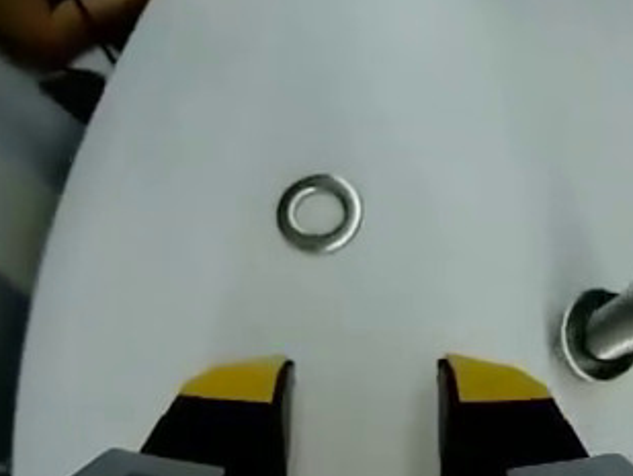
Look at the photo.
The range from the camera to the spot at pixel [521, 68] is 0.210 m.
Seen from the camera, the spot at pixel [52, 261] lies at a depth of 0.193 m.
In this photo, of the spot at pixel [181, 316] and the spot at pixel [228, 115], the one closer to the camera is the spot at pixel [181, 316].
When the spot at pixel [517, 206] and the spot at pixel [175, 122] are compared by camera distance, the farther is the spot at pixel [175, 122].
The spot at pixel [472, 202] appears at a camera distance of 0.180 m.
